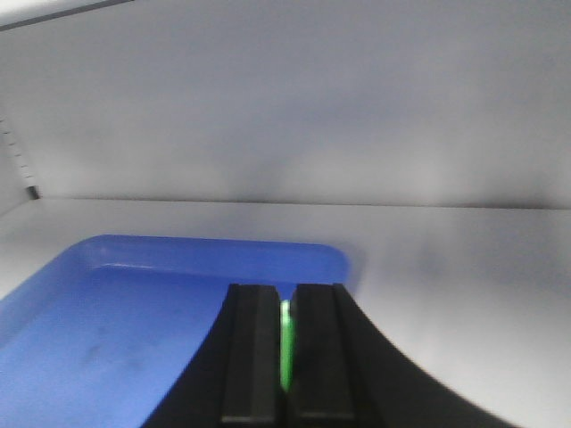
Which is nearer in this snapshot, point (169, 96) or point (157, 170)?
point (169, 96)

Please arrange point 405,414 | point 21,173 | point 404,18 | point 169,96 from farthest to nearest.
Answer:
1. point 21,173
2. point 169,96
3. point 404,18
4. point 405,414

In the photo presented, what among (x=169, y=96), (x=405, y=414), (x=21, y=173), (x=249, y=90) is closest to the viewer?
(x=405, y=414)

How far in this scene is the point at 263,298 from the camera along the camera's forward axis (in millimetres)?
102

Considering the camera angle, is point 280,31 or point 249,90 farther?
point 249,90

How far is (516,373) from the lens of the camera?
0.286m

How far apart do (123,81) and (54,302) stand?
0.287 m

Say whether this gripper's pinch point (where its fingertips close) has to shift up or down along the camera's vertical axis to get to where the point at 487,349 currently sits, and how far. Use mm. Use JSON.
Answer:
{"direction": "down", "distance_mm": 73}

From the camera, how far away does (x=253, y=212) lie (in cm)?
55.9

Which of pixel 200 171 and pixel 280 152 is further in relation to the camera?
pixel 200 171

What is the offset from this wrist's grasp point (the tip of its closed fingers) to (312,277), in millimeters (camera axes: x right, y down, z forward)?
(25, 40, 274)

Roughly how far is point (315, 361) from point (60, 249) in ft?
1.862

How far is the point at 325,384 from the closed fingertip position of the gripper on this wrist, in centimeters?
4.3

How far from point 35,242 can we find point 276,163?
0.346 m

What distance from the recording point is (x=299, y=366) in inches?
3.26

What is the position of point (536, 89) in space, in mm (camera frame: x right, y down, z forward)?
(223, -98, 395)

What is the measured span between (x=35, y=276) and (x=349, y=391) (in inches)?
18.09

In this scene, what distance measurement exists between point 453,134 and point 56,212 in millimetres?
577

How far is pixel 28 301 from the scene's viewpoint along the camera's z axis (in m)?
0.435

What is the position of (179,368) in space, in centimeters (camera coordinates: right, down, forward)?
(-7.9, 12.8, 33.6)

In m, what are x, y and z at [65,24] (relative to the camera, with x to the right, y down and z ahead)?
(-0.277, -0.222, 0.563)

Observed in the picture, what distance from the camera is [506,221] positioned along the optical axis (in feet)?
1.430

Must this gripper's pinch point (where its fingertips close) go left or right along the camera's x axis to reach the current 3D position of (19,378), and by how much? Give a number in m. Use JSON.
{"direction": "left", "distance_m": 0.217}

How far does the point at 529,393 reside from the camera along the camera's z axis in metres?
0.272

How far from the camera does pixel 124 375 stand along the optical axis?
345 mm

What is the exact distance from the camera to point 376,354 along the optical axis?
0.280 feet

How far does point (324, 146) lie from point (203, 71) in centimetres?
16.7
